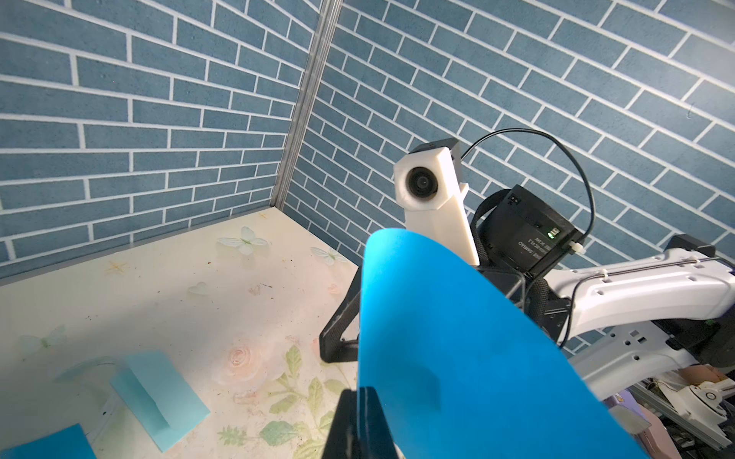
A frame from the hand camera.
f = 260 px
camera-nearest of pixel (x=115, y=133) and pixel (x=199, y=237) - pixel (x=115, y=133)
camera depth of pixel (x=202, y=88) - 485 mm
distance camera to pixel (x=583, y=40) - 479 mm
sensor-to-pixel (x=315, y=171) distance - 788 mm
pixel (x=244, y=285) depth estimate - 541 mm
